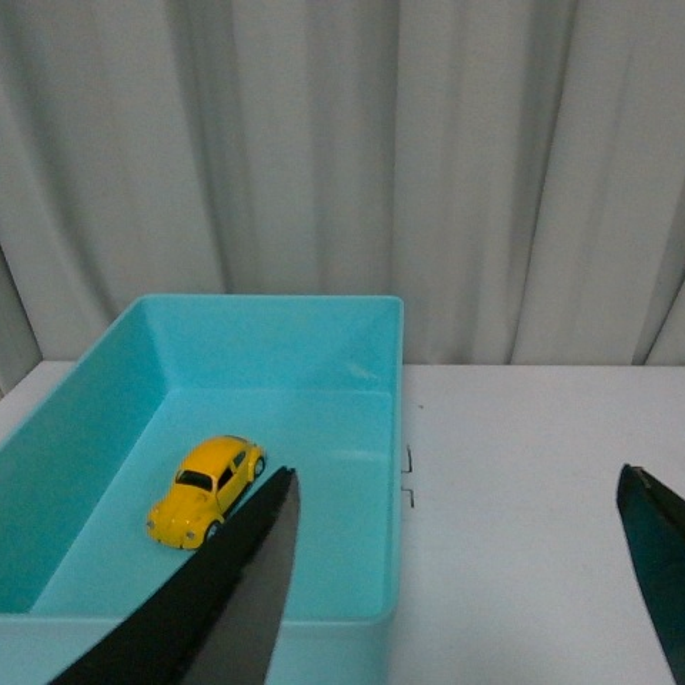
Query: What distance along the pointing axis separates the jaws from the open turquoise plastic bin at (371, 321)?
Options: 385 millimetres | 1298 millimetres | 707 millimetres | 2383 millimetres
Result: 385 millimetres
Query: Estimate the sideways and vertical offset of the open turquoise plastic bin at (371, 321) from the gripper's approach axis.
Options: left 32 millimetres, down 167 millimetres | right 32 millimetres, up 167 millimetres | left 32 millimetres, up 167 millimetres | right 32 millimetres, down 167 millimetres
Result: left 32 millimetres, down 167 millimetres
